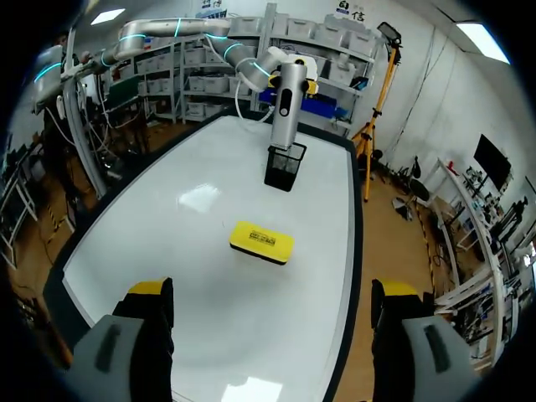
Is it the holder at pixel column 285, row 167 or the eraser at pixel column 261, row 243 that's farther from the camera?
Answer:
the holder
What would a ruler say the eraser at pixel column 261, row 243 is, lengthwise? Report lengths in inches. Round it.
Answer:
roughly 4 inches
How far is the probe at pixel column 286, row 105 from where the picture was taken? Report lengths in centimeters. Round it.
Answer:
roughly 30 centimeters
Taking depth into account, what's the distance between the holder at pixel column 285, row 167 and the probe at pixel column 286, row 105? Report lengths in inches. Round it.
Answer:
roughly 6 inches
